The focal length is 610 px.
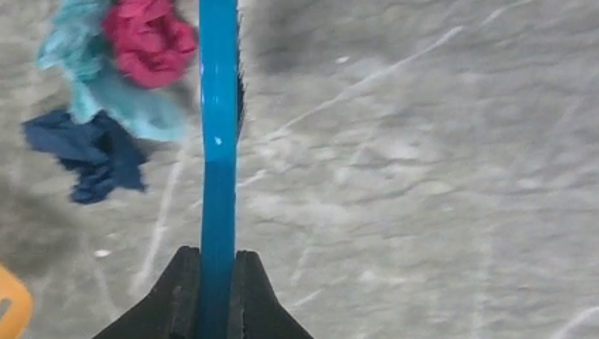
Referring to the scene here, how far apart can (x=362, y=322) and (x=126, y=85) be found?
0.185 metres

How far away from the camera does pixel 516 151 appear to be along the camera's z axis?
0.272 m

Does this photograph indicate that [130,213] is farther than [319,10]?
Yes

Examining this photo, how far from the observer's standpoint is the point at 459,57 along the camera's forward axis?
0.250 m

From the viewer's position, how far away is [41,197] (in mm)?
310

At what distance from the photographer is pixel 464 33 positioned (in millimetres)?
244

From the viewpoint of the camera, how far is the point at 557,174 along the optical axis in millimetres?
277

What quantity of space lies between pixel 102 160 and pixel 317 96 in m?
0.102

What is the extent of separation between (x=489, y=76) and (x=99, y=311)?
0.830 ft

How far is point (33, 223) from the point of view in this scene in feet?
1.054

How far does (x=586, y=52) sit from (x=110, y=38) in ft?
0.611

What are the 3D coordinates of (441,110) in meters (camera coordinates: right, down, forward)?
(0.059, -0.024, 0.263)

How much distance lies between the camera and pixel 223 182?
0.472ft

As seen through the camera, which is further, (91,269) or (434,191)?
(91,269)

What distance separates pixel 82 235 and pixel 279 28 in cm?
16.1

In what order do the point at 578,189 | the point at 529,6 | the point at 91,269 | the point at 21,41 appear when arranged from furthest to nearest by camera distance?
1. the point at 91,269
2. the point at 578,189
3. the point at 21,41
4. the point at 529,6

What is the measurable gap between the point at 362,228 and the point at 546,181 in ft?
0.277

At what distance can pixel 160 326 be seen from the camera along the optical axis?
3.57 inches

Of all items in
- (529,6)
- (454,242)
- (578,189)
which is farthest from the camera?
(454,242)

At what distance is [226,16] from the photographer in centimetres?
14.1

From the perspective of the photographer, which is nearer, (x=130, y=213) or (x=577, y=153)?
(x=577, y=153)

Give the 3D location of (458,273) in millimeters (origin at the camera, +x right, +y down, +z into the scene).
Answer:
(79, 52, 314)

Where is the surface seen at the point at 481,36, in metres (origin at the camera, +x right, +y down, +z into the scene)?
(0.069, -0.051, 0.244)
